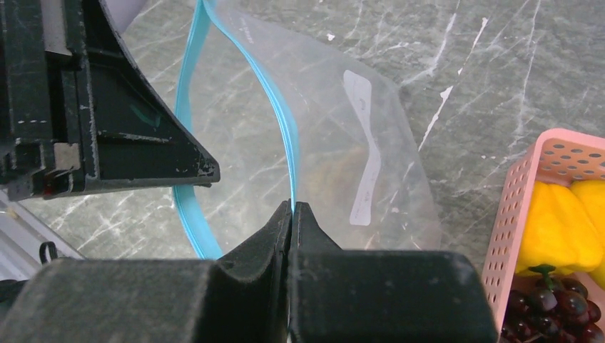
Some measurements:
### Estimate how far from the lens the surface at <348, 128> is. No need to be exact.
About 15 in

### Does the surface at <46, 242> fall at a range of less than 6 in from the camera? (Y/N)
N

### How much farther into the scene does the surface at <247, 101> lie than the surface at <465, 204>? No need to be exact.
About 3 in

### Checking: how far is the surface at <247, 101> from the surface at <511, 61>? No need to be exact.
About 14 in

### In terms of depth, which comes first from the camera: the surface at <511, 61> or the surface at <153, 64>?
The surface at <511, 61>

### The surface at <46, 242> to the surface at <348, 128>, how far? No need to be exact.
About 16 in

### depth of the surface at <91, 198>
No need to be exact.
About 17 in

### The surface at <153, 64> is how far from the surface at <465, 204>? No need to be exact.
About 19 in

